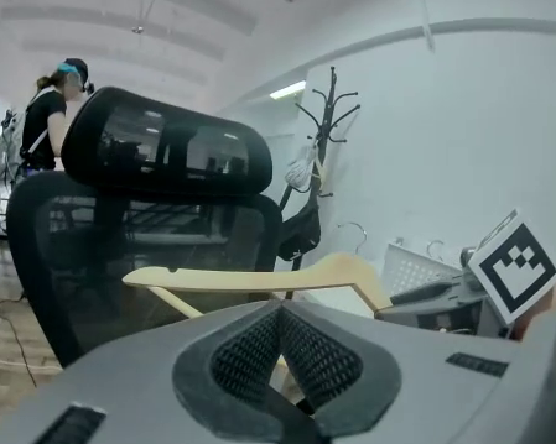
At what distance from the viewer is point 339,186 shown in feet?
3.747

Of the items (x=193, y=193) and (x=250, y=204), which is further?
(x=250, y=204)

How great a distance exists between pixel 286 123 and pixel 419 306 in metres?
3.954

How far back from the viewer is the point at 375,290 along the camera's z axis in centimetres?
22.4

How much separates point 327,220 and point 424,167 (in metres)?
0.657

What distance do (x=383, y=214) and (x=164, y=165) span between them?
39.46 inches

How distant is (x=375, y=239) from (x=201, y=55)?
4588mm

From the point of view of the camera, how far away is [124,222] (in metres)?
0.257

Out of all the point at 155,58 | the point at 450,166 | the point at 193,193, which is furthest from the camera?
the point at 155,58

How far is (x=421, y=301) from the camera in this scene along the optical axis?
0.204m

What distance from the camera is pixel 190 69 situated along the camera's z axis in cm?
333.9

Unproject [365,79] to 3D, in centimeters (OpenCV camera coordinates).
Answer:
(56.7, -90.4, 93.7)

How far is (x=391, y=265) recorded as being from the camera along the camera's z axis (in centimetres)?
41.8

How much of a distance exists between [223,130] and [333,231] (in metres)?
1.007

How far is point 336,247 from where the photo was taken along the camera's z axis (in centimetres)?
116.7

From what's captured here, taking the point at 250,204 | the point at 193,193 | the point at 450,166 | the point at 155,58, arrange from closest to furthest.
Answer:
the point at 193,193
the point at 250,204
the point at 450,166
the point at 155,58

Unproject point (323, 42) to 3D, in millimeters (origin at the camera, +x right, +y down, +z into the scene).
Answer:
(376, -1455, 1112)

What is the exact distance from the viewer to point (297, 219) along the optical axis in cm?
90.4

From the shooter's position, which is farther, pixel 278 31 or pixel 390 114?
pixel 278 31

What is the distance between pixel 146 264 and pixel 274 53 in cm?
243.8

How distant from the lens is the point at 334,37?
3.368ft

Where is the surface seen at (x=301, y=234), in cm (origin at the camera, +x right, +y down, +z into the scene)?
(11.6, 6.2, 92.0)

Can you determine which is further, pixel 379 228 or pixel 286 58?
pixel 286 58
